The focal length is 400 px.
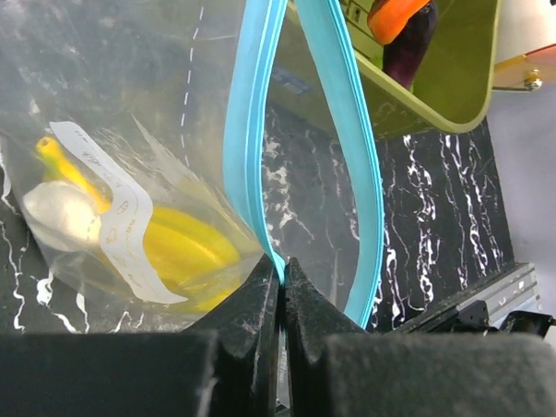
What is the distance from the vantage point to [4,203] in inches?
12.34

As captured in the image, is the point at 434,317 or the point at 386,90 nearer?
the point at 386,90

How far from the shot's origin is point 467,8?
1.559ft

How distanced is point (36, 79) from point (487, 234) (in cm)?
69.1

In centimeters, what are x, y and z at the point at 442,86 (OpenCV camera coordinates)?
(19.3, -14.4, 46.3)

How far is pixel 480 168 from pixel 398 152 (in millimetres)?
222

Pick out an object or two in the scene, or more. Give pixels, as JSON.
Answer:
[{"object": "yellow banana", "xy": [181, 249]}, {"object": "teal zipper", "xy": [252, 125]}]

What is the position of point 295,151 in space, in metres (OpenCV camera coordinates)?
(0.021, -0.067, 0.472)

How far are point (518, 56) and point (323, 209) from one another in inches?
11.58

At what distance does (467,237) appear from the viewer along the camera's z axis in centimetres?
65.7

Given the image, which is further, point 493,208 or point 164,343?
point 493,208

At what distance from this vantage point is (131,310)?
0.35 meters

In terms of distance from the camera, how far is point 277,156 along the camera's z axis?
1.507 feet

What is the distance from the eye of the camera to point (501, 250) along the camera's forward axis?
714 millimetres

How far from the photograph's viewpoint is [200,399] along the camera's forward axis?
0.03m

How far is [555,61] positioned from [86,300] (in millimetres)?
592

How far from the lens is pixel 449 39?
1.585 ft

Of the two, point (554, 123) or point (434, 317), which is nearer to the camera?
point (434, 317)
